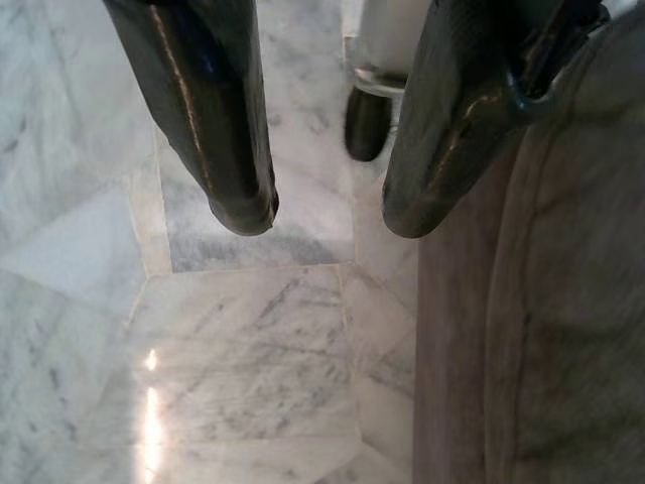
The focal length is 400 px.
Is the point at (615, 125) farther from the camera than the point at (211, 304)? (yes/no)
Answer:
no
Now find how far the marble floor @ (252, 332) is from the point at (312, 460). Use a full sentence.
Answer:
Measured in 3D, the distance from the point at (312, 460) to the marble floor @ (252, 332) is 26.6 centimeters.
The marble floor @ (252, 332) — depth? Use a full sentence.
Answer:
The depth of the marble floor @ (252, 332) is 69.6 centimeters.
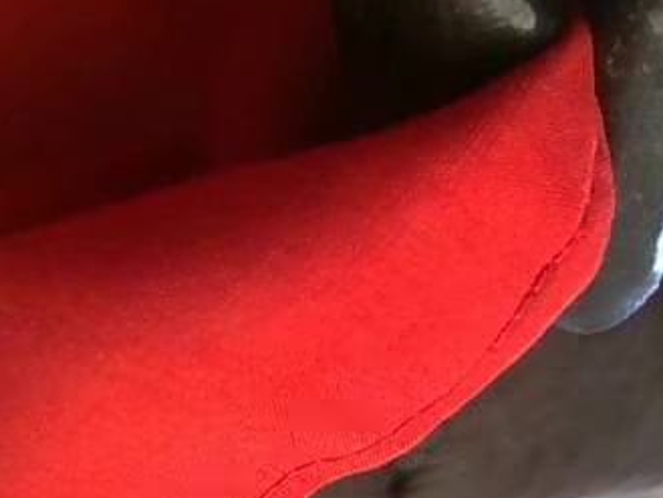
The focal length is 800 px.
Is the point at (462, 456) farther from the camera than the red hem @ (410, 305)? (yes/no)
Answer:
yes
Now find how far the red hem @ (410, 305) is from the point at (410, 414). Use a full sentence.
Answer:
Measured in 3D, the distance from the point at (410, 414) to the red hem @ (410, 305) is 1.1 centimeters.
The point at (291, 472) — depth? Use a full sentence.
Answer:
The depth of the point at (291, 472) is 6.8 centimeters.
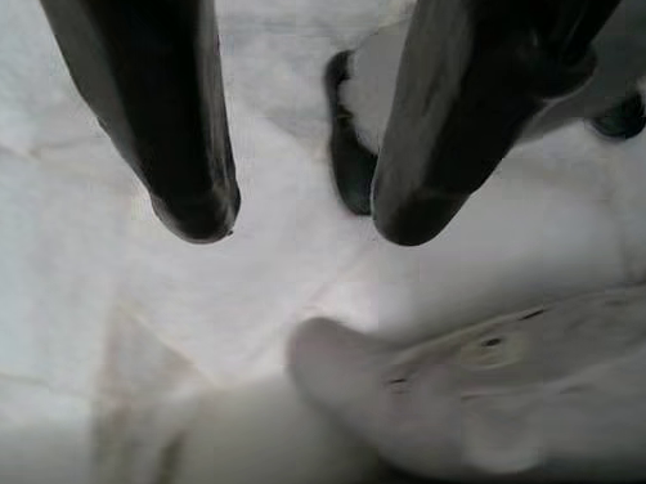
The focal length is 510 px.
Is the pillow @ (528, 403) farther from the camera than the point at (140, 270)? (yes/no)
Answer:
no
Now find how far the pillow @ (528, 403) is from the point at (534, 313). Use a full sentence.
Answer:
Measured in 3D, the distance from the point at (534, 313) to the pillow @ (528, 403) is 13.6 centimeters.
The point at (534, 313) — depth? Use a full sentence.
Answer:
The depth of the point at (534, 313) is 50.9 centimeters.
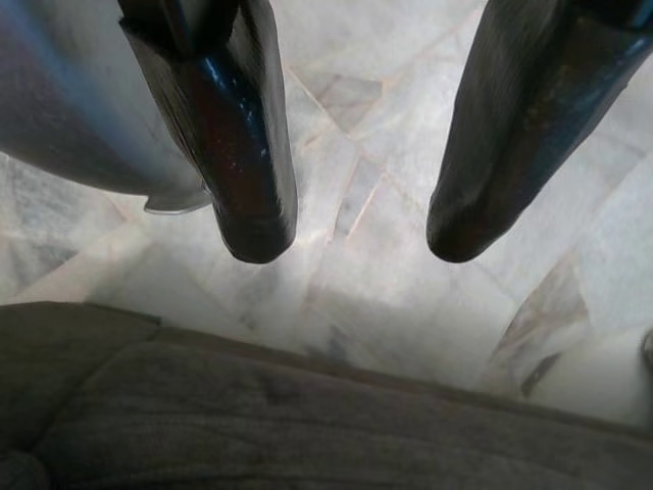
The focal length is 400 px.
Is the point at (403, 471) farther from the camera than the marble floor @ (388, 134)? (yes/no)
Answer:
no
Now find how far the point at (626, 372) is from the marble floor @ (388, 134). Use a full sentence.
Answer:
Measured in 3D, the distance from the marble floor @ (388, 134) to the point at (626, 372) is 61.5 centimeters.
The point at (532, 235) — depth? Use a full sentence.
Answer:
The depth of the point at (532, 235) is 67.6 centimeters.
